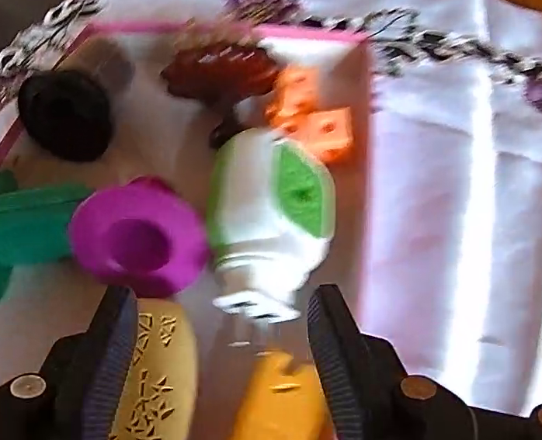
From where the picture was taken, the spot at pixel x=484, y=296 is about 210 millimetres away.
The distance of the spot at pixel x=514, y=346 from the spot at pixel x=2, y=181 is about 257 millimetres.
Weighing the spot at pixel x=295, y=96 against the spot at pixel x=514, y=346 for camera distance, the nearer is the spot at pixel x=514, y=346.
